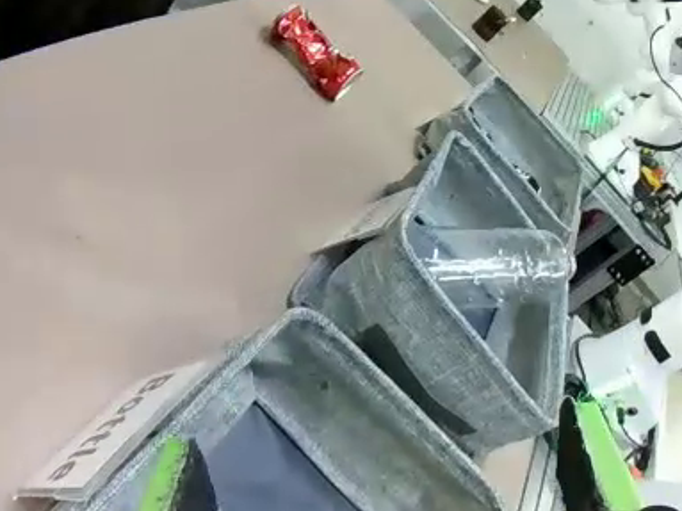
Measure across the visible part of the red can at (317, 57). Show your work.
True size ~ 12.0 cm
Opposite edges: (277, 17), (347, 87)
Size in pixels = sqrt((347 - 277)**2 + (87 - 17)**2) = 99 px
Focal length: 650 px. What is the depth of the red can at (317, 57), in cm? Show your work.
Depth = focal length * true size / size in pixels = 650 * 12.0 / 99 = 78.8 cm
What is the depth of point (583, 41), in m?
3.139
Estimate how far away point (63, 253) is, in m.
0.412
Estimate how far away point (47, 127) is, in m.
0.458
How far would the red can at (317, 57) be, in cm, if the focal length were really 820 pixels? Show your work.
Depth = focal length * true size / size in pixels = 820 * 12.0 / 99 = 99.4 cm
